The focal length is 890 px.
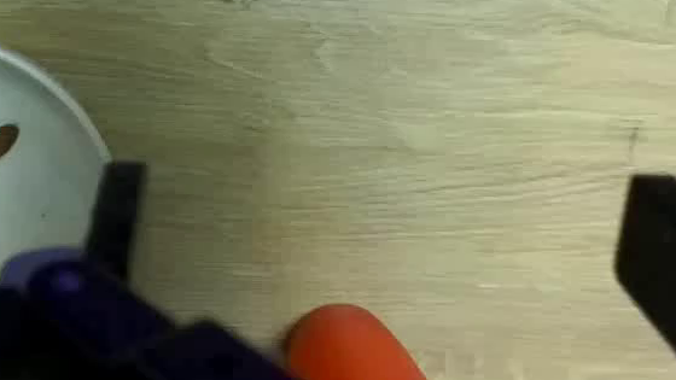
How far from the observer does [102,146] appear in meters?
0.328

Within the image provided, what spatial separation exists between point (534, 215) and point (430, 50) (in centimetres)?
10.0

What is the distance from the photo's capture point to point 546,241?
0.458 metres

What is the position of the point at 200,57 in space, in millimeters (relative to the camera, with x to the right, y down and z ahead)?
(-62, -60, 394)

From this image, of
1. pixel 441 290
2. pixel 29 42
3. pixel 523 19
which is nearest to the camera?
pixel 29 42

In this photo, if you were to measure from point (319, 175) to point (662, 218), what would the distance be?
27.4 cm

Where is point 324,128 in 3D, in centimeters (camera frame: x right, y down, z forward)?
(-0.7, -2.9, 41.7)

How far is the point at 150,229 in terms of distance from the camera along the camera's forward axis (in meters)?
0.419

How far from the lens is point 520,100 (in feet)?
1.408

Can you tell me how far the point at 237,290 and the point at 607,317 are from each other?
0.189 meters

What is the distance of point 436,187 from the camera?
17.25 inches

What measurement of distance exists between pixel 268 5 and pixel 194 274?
136mm

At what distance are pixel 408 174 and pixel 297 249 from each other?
64 millimetres

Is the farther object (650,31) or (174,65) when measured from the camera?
(650,31)

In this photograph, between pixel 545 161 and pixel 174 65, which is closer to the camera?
pixel 174 65

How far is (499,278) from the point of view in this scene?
18.16 inches

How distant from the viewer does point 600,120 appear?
17.31 inches

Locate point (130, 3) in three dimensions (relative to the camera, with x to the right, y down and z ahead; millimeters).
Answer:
(-91, -83, 379)

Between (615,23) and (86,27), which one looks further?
(615,23)

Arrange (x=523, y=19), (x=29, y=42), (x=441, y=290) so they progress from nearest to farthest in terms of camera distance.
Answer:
1. (x=29, y=42)
2. (x=523, y=19)
3. (x=441, y=290)

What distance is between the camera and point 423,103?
0.421 m

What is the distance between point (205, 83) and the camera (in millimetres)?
399

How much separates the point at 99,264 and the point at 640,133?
1.218ft
